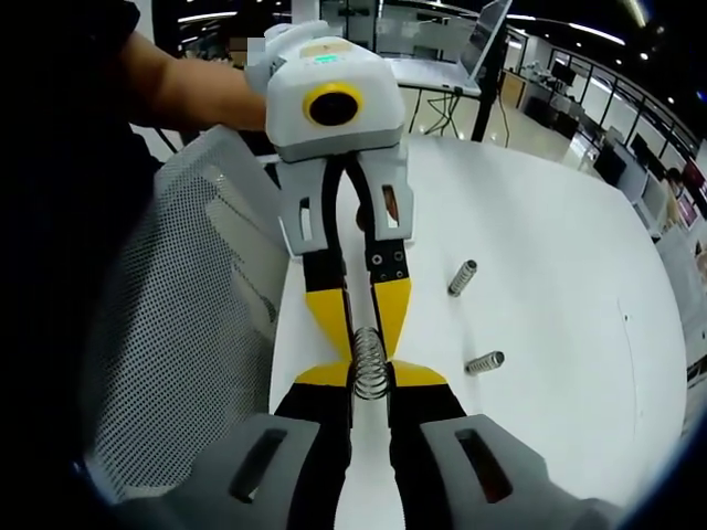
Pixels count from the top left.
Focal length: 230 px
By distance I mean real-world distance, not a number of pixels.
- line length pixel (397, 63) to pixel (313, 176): 0.576 m
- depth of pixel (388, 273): 0.130 m
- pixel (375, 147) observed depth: 0.126 m
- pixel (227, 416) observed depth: 0.160 m
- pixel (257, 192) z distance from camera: 0.258 m
